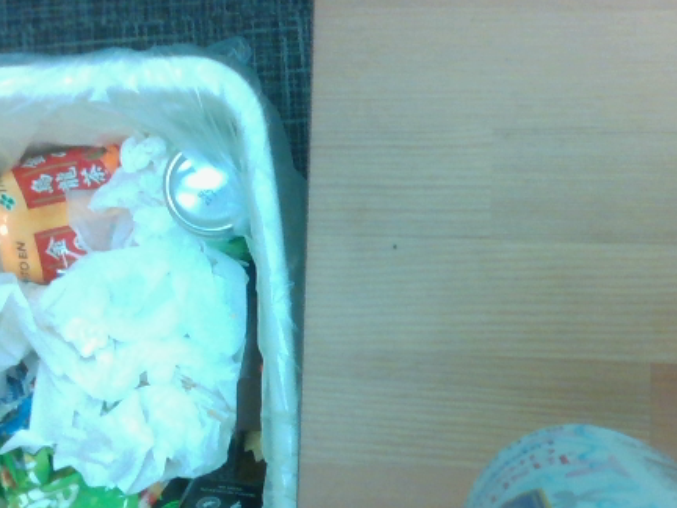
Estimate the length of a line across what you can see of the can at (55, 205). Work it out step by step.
Physical span ≈ 6.5 cm
Edges: (45, 155), (68, 263)
Span in the image = √((68 - 45)² + (263 - 155)²) = 110 px
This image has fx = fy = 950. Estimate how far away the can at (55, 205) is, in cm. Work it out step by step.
Distance from the camera = focal length · physical span / span in the image = 950 · 6.5 / 110 = 56.1 cm
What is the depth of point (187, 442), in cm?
54.7
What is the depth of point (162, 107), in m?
0.49
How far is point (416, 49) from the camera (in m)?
0.35
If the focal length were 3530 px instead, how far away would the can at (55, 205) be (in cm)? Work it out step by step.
Distance from the camera = focal length · physical span / span in the image = 3530 · 6.5 / 110 = 208.6 cm
